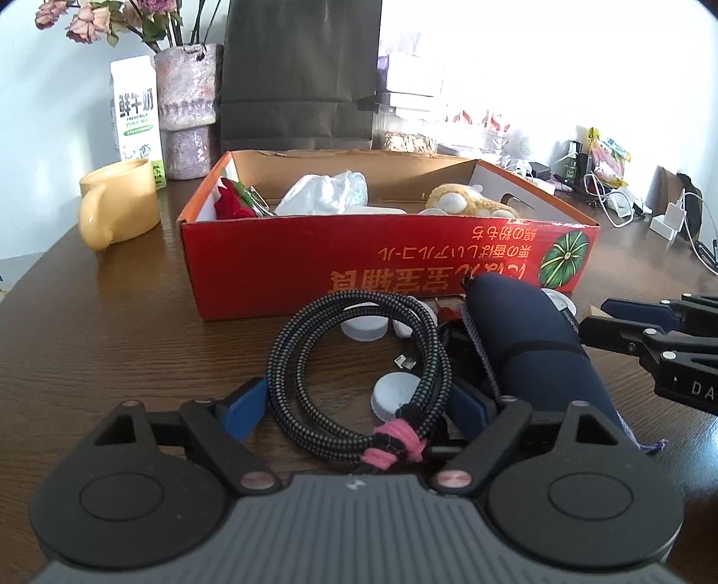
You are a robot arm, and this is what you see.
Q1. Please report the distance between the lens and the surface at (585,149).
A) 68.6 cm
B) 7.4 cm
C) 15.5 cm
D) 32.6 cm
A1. A

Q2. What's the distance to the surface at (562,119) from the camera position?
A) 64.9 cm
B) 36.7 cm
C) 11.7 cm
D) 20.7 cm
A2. A

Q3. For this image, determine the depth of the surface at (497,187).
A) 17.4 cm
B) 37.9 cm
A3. B

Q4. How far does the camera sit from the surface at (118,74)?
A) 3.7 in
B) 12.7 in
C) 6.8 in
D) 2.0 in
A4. B

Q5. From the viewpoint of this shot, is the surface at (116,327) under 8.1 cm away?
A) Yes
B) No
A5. B

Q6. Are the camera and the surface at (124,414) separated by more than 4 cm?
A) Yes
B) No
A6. A

